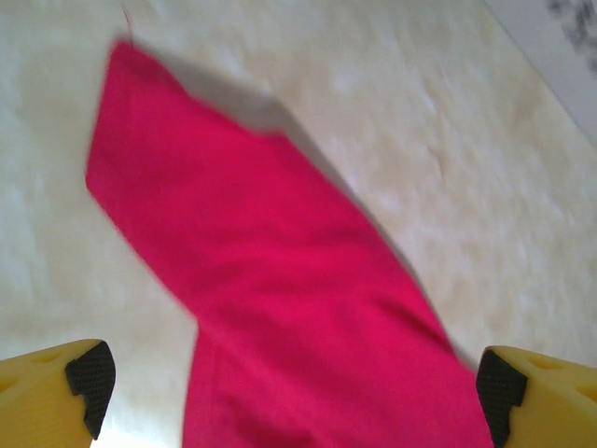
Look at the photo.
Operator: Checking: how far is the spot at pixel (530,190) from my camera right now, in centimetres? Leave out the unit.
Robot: 31.9
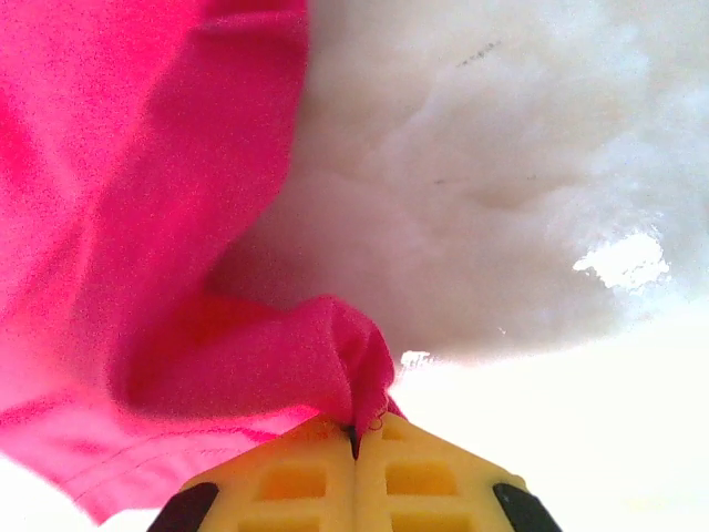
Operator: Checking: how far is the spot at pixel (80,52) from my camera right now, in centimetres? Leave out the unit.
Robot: 9.3
